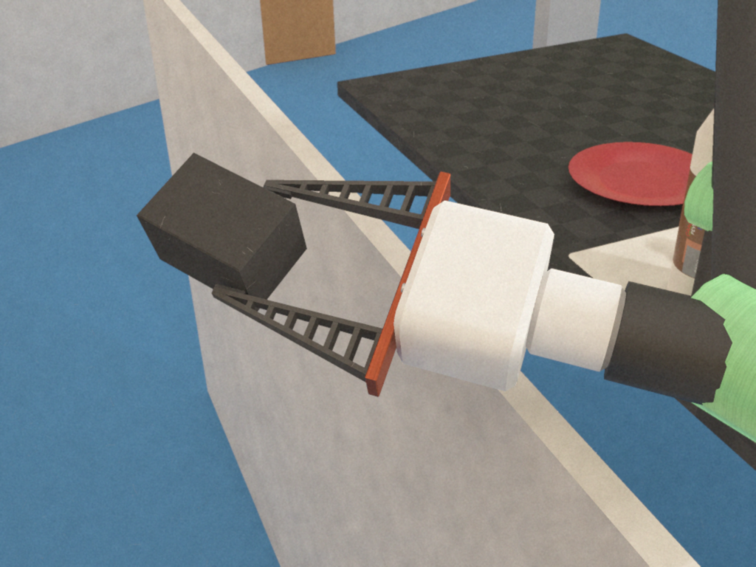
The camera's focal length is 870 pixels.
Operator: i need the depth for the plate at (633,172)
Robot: Around 47.6 inches.
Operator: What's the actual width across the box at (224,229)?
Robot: Around 3.3 inches.
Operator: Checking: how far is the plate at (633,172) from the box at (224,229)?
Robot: Around 34.9 inches.
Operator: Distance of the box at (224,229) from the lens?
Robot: Around 17.6 inches.
